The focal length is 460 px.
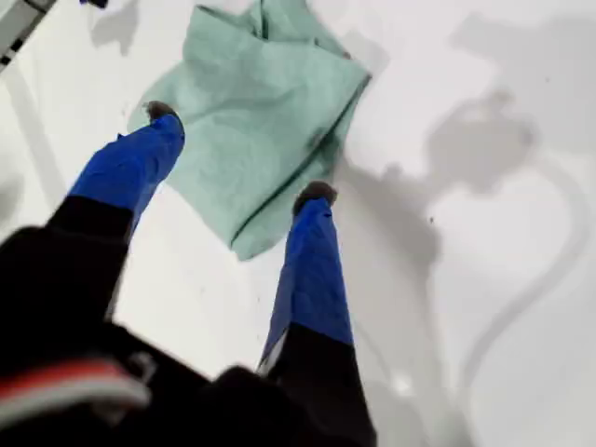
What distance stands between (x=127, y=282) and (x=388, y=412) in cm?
24.1

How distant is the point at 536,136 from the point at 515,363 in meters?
0.140

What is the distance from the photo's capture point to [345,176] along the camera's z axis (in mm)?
328

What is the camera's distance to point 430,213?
305 millimetres

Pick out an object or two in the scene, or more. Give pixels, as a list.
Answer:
- tshirt (251, 103)

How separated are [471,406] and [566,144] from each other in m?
0.171

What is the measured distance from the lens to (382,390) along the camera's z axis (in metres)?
0.311

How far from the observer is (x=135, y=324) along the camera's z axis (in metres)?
0.395

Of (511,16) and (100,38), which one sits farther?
(100,38)

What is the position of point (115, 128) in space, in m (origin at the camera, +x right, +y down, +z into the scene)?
(-0.159, -0.085, 0.409)

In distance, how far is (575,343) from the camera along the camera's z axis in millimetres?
269

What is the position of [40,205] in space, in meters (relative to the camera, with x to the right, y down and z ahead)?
(-0.246, -0.018, 0.445)

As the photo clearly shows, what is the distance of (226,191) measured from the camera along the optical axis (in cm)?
35.6

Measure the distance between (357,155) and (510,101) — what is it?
4.01 inches

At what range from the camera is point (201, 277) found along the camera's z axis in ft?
1.221

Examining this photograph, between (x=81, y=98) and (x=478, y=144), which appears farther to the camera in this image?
(x=81, y=98)

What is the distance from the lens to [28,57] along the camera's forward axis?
0.457 meters
